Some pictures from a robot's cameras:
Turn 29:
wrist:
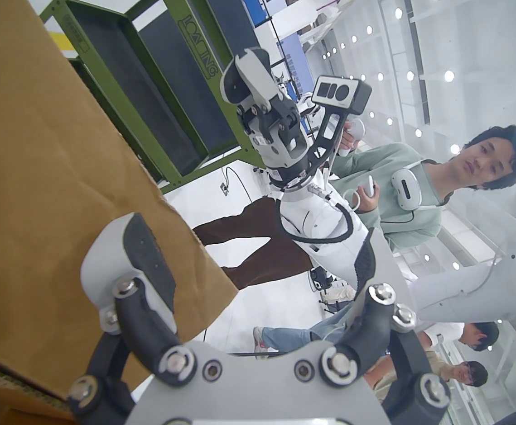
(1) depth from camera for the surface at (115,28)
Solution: approx. 80.4 cm
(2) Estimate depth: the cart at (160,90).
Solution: approx. 96.1 cm
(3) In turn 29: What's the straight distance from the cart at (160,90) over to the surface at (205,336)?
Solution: approx. 140.1 cm
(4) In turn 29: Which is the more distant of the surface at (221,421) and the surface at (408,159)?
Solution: the surface at (408,159)
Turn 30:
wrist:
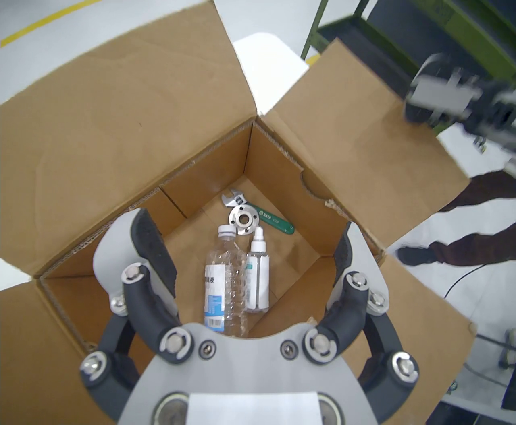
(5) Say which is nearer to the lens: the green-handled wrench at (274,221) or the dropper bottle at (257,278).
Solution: the dropper bottle
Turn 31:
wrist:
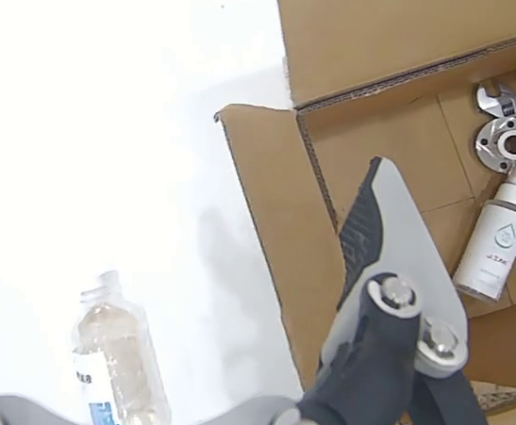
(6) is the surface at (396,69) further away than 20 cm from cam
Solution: yes
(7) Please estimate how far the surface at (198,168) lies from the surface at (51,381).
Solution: approx. 26.0 cm
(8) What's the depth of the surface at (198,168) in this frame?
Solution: approx. 44.9 cm
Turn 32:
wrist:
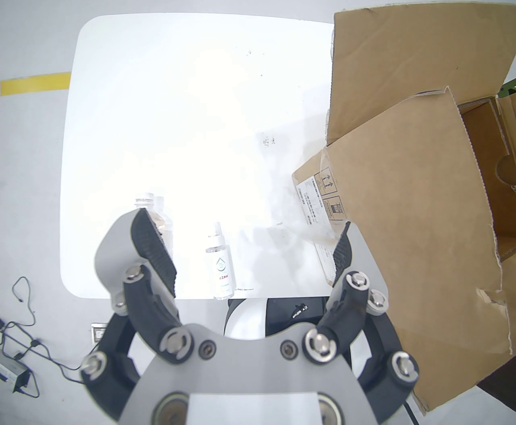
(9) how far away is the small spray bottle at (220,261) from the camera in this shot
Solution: approx. 33.9 cm
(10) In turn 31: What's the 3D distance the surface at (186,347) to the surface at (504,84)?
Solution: approx. 40.2 cm
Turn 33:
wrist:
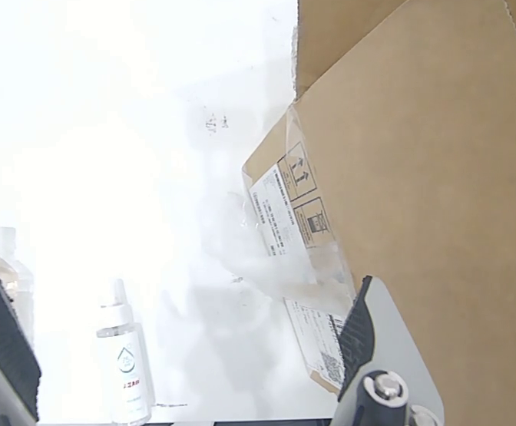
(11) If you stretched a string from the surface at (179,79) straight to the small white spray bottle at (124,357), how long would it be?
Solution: approx. 29.1 cm
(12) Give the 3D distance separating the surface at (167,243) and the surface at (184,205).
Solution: approx. 4.4 cm
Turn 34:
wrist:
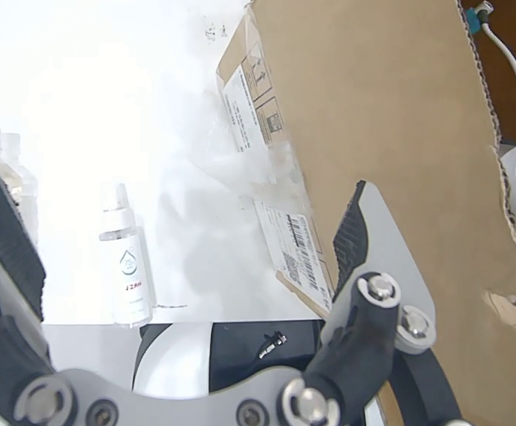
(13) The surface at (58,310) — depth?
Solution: approx. 35.2 cm
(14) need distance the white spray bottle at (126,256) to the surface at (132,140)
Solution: approx. 12.0 cm
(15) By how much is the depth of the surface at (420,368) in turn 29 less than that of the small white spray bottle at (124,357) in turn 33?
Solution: 24.1 cm
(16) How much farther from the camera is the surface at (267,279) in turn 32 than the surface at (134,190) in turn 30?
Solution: 18.6 cm
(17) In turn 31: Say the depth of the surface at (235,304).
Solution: approx. 46.2 cm
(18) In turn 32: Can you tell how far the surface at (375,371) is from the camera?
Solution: approx. 6.7 cm
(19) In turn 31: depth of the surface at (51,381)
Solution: approx. 44.3 cm
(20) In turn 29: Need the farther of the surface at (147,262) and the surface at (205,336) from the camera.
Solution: the surface at (205,336)
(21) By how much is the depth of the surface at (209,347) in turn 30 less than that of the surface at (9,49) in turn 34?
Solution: 24.4 cm
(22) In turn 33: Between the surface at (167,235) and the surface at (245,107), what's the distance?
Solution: approx. 16.1 cm
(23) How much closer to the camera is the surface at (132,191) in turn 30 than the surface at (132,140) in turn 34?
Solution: 15.3 cm
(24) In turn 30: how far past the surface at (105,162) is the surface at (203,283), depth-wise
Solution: approx. 16.0 cm
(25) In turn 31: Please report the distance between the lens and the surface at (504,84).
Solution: approx. 48.5 cm
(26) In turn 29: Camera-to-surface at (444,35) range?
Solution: approx. 309.5 cm
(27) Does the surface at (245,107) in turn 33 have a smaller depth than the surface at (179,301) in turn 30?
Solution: no
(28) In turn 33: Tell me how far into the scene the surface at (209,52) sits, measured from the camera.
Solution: approx. 41.3 cm
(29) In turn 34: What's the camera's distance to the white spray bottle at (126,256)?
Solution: approx. 33.4 cm
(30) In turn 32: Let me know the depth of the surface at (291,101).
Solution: approx. 39.3 cm
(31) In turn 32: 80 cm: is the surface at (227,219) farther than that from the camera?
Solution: no
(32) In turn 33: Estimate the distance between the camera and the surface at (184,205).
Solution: approx. 38.2 cm
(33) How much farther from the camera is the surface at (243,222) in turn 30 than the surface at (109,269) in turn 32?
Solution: 27.7 cm
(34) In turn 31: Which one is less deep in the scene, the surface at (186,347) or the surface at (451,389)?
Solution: the surface at (451,389)
